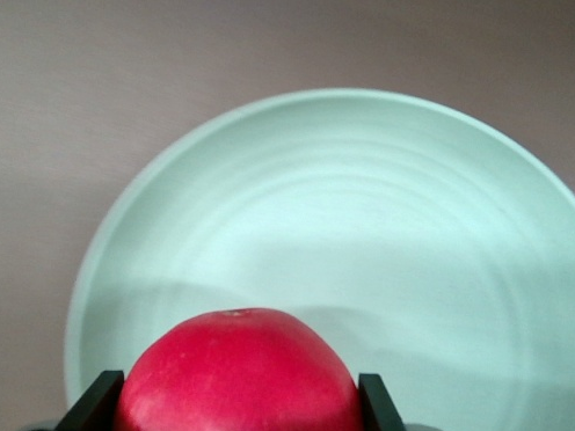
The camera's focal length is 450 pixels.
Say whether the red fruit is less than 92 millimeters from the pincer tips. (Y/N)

Y

